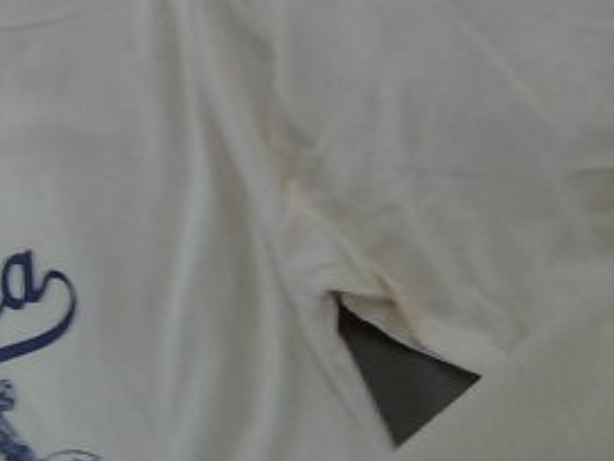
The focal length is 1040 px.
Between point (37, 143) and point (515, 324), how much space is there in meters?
0.186

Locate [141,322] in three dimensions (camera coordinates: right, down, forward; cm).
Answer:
(-6.2, 3.5, 39.3)

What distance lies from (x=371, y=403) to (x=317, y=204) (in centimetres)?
7.3

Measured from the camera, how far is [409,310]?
1.249 ft

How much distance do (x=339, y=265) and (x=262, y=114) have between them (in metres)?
0.061

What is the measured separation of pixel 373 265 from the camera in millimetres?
381

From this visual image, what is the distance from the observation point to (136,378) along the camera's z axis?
0.395 m

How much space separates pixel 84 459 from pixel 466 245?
164 mm

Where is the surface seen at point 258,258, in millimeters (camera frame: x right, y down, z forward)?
(-18, 10, 386)

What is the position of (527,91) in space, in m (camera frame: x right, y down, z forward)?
(0.075, -0.048, 0.371)

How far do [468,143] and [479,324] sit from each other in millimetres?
63

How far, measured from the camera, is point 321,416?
38.7cm

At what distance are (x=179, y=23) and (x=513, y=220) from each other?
0.139m

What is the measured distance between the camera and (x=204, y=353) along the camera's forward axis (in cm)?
39.2

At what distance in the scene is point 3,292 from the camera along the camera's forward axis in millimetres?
398

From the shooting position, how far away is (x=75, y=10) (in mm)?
389

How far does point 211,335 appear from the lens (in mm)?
390

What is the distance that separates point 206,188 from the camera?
1.271 feet

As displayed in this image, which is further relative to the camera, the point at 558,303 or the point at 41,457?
the point at 41,457

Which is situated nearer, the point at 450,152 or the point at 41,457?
the point at 450,152
